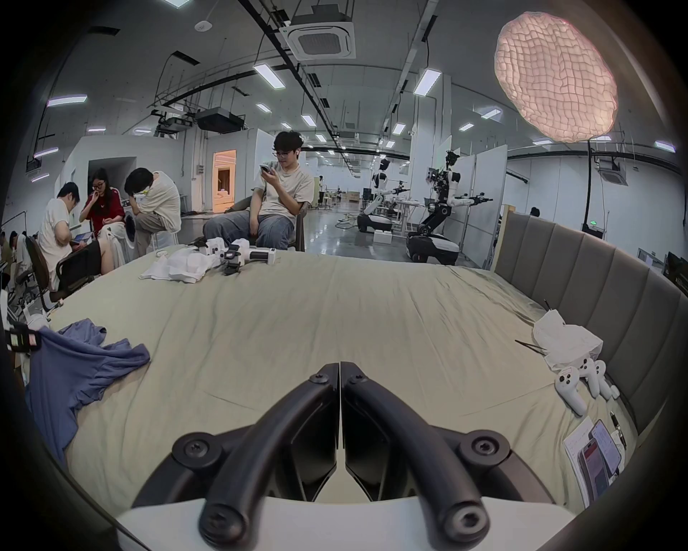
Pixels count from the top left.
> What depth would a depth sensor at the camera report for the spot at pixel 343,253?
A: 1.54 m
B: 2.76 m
B: 2.76 m
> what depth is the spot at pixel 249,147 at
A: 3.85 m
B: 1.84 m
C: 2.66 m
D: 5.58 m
D: 5.58 m
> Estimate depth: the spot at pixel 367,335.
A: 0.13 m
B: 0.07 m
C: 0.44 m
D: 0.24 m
C: 0.44 m
